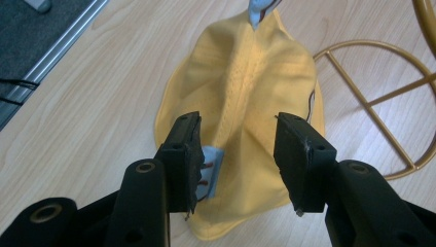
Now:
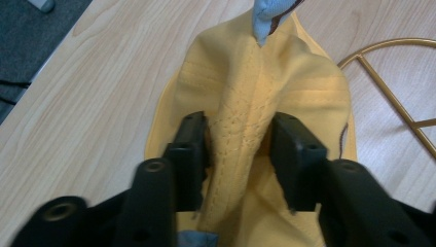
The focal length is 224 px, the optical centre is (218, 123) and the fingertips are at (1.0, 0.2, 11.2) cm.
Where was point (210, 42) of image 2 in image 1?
[217, 29]
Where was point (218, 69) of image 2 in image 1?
[222, 49]
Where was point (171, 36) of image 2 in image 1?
[177, 32]
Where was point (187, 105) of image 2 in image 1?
[197, 78]
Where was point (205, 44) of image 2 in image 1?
[213, 32]
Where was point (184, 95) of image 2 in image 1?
[195, 70]
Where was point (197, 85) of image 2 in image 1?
[206, 62]
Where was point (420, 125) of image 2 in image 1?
[372, 104]
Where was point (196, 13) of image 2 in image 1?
[199, 15]
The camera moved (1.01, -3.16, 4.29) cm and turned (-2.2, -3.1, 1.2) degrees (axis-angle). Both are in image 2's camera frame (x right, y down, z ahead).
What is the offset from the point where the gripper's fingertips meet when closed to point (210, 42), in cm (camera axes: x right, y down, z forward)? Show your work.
Same point in image 1: (217, 29)
Lens distortion: small
With the camera's turn undone = (217, 29) rotated by (2.2, 3.1, -1.2) degrees = (227, 19)
Shift in y = 19 − 42 = -23 px
Pixels from centre = 19 − 123 = -104 px
Depth = (focal length × move down − pixels from centre × move ahead) / shift = (224 × (-3.16) − (-104) × 4.29) / (-23) = (-707.84 − (-446.16)) / (-23) = -261.68 / (-23) = 11.4 cm
Right of the camera = (x − centre x) × depth / focal length = (210 − 218) × 11.4 / 224 = -0.4 cm
Down from the camera = (y − centre y) × depth / focal length = (42 − 123) × 11.4 / 224 = -4.1 cm
From the fingertips = (right, down, depth) − fingertips = (-0.4, -4.1, 11.4) − (1.0, 0.2, 11.2) = (-1.4, -4.3, 0.2) cm
Is that point where the fingertips would close? no
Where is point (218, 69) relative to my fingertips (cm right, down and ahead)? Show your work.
Same point in image 1: (222, 49)
Lens distortion: small
With the camera's turn undone = (222, 49) rotated by (2.2, 3.1, -1.2) degrees = (233, 39)
Shift in y = 39 − 69 = -30 px
Pixels from centre = 39 − 123 = -84 px
Depth = (focal length × move down − pixels from centre × move ahead) / shift = (224 × (-3.16) − (-84) × 4.29) / (-30) = (-707.84 − (-360.36)) / (-30) = -347.48 / (-30) = 11.6 cm
Right of the camera = (x − centre x) × depth / focal length = (218 − 218) × 11.6 / 224 = 0.0 cm
Down from the camera = (y − centre y) × depth / focal length = (69 − 123) × 11.6 / 224 = -2.8 cm
From the fingertips = (right, down, depth) − fingertips = (0.0, -2.8, 11.6) − (1.0, 0.2, 11.2) = (-1.0, -3.0, 0.4) cm
Is that point where the fingertips would close? no
